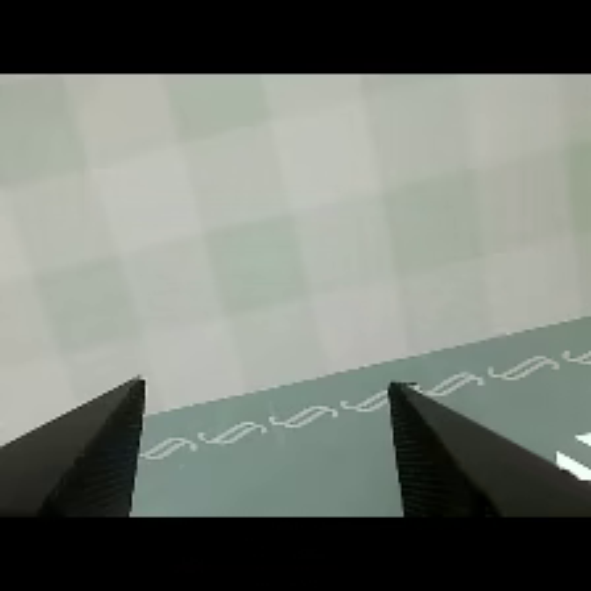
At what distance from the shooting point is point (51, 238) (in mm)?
275

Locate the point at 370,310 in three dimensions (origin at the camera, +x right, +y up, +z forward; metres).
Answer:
(0.043, -0.002, 0.285)

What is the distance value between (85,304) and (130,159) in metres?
0.068

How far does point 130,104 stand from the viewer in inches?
10.18

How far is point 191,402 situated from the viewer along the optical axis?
299mm

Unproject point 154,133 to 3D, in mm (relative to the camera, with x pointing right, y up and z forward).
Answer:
(-50, 71, 262)

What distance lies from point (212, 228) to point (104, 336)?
71mm

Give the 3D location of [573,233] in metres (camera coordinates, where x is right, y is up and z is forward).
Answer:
(0.130, 0.031, 0.275)

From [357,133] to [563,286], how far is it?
0.378ft

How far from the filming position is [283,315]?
0.286 m

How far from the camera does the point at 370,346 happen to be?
291mm

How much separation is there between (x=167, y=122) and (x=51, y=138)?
49mm

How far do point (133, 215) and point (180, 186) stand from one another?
0.024 meters

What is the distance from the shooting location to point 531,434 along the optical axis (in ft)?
1.001

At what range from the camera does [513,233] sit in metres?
0.275

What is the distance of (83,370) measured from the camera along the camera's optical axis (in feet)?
0.963

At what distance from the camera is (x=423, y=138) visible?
0.263 m

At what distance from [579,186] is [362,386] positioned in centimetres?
12.8
